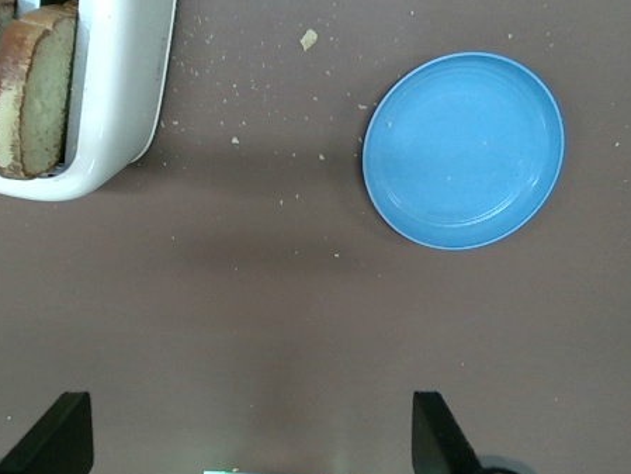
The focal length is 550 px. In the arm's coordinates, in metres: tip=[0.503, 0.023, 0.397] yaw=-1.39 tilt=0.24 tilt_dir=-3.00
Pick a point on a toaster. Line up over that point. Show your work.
Toaster: pixel (122, 23)
Going straight down, the gripper lands at: (282, 128)
Gap right in the picture ≈ -0.103 m
Gap up in the picture ≈ 0.106 m
Picture right, in the arm's axes = (cos(yaw), sin(yaw)) = (cos(-1.39), sin(-1.39)) = (0.180, -0.984)
Picture up, in the arm's axes = (-sin(yaw), cos(yaw)) = (0.984, 0.180)
Move = gap right × picture right + gap up × picture up = -0.103 × (0.180, -0.984) + 0.106 × (0.984, 0.180) = (0.086, 0.120) m
Goal = tip + move = (0.503, 0.023) + (0.086, 0.120) = (0.589, 0.143) m
Length of the move = √(0.086² + 0.120²) = 0.148 m
Already lined up (within 0.02 m)? 0.148 ≥ 0.02, so no
